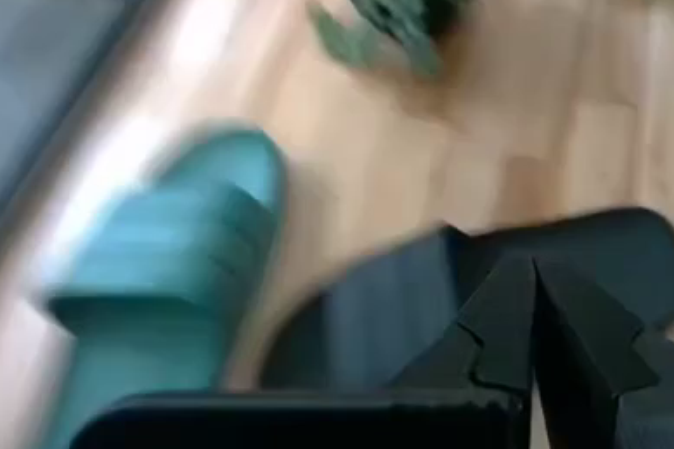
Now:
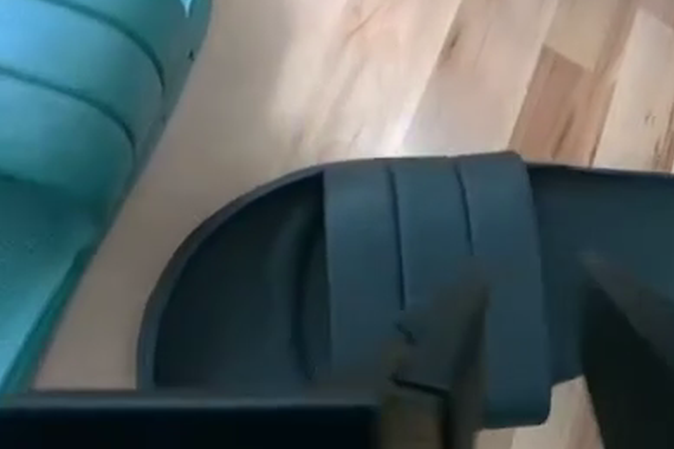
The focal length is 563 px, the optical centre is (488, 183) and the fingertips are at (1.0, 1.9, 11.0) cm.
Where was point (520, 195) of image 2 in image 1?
[434, 259]
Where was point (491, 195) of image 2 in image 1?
[411, 265]
